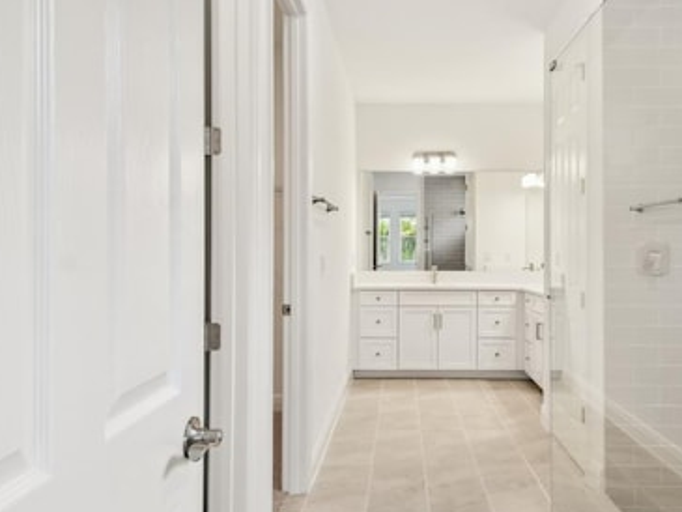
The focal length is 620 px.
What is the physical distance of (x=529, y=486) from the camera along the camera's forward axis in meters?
2.95

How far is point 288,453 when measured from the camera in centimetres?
293

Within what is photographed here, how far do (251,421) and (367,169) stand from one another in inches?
175

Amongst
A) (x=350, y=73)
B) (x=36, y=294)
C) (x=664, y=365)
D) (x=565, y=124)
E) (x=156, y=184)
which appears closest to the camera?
(x=36, y=294)

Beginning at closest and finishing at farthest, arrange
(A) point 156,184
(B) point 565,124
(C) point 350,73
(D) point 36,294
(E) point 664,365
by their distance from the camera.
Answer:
(D) point 36,294, (A) point 156,184, (E) point 664,365, (B) point 565,124, (C) point 350,73

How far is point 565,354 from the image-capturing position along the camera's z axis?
8.16 feet

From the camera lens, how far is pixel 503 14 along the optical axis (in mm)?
3678

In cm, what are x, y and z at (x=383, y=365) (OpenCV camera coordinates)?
(40, 97, 556)

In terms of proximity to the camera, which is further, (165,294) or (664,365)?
(664,365)

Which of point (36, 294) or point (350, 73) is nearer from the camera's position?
point (36, 294)

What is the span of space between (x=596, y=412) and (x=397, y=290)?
127 inches

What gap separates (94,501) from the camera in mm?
676

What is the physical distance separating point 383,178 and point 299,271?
3331mm

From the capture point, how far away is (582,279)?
266cm

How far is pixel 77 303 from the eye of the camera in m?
0.63

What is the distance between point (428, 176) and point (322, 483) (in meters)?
3.57

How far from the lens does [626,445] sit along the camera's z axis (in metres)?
2.23

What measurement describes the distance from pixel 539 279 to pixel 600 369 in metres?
3.46

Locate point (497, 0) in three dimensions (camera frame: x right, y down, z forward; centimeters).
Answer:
(92, -150, 350)

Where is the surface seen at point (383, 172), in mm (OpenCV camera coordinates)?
(431, -820, 6014)

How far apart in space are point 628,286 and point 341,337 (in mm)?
2616

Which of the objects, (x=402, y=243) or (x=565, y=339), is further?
(x=402, y=243)

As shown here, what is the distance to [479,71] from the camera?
4.91 m
